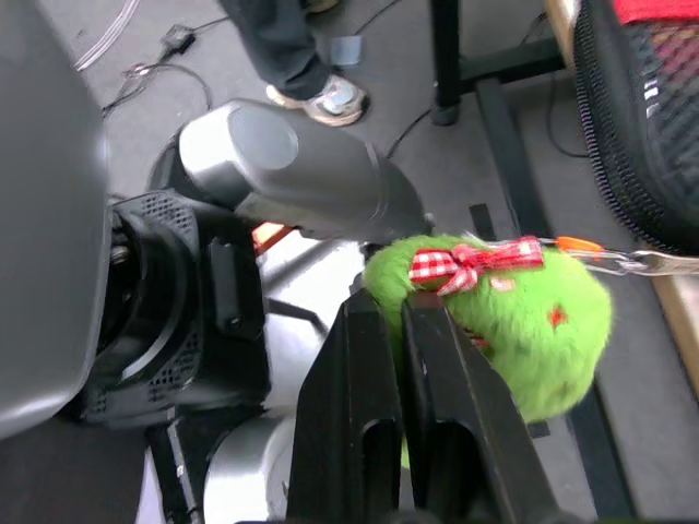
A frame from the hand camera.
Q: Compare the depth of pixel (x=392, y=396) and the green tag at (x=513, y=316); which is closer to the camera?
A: Pixel (x=392, y=396).
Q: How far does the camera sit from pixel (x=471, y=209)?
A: 98.1 cm.
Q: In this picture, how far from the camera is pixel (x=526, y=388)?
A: 9.8 cm.
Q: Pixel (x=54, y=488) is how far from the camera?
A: 15.7 cm.
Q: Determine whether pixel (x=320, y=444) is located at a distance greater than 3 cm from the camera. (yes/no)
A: Yes.
